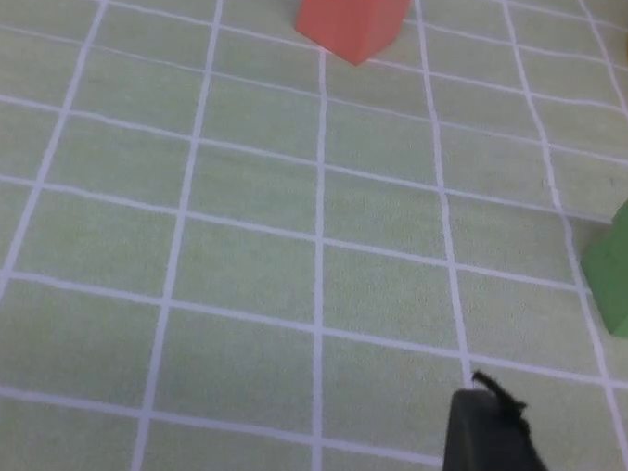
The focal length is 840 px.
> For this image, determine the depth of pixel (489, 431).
About 4.0 in
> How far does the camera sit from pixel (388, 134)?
About 13.4 in
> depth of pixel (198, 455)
About 8.6 in
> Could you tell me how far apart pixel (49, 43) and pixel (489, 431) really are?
About 10.7 in
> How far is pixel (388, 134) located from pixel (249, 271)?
About 4.0 in
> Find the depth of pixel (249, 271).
About 10.5 in
